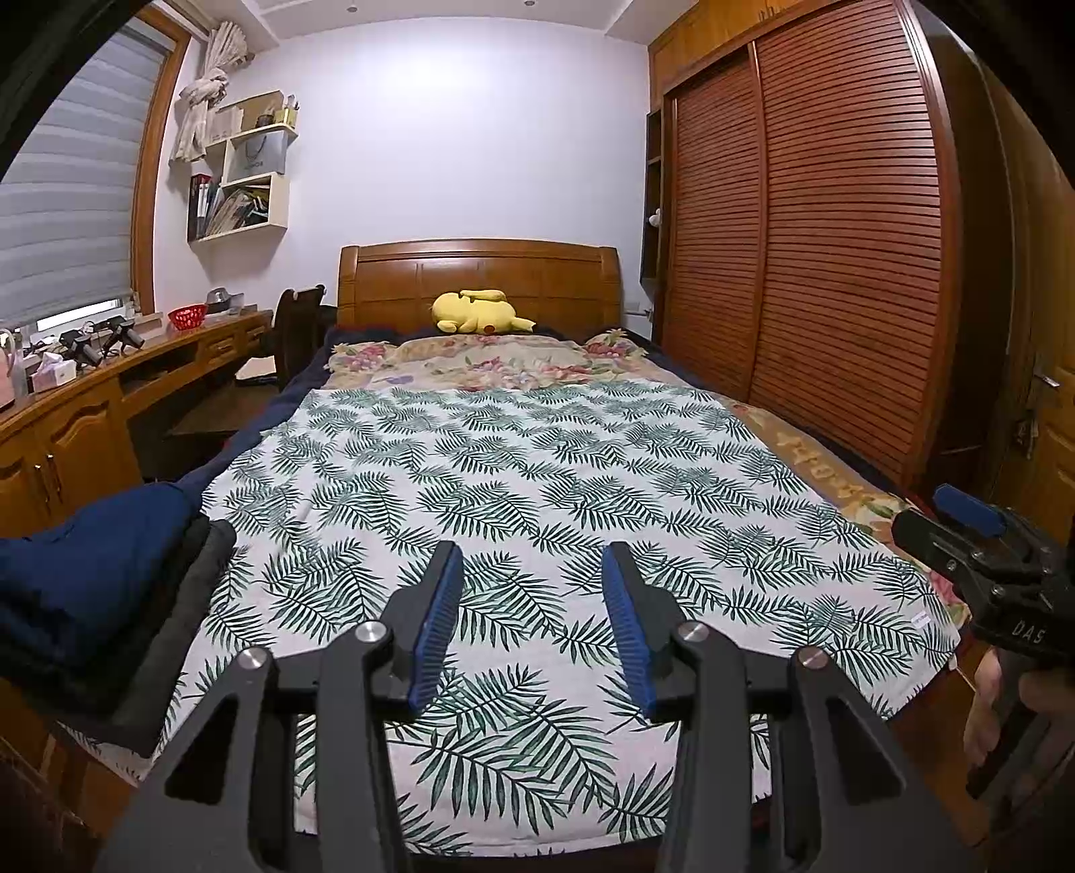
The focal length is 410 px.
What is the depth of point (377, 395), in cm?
114.1
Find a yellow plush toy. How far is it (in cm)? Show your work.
Position in the image: (468, 310)
Edge pixels: (432, 313), (515, 311)
Size in the image = sqrt((515 - 432)^2 + (313 - 311)^2) = 83 px
Physical size: about 38.1 cm
Depth = focal length * physical size / size in the image = 410 * 38.1 / 83 = 188.2 cm
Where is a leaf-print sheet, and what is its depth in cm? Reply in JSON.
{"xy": [531, 753], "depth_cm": 26.8}
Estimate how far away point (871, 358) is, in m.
0.729
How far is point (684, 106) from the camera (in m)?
1.297
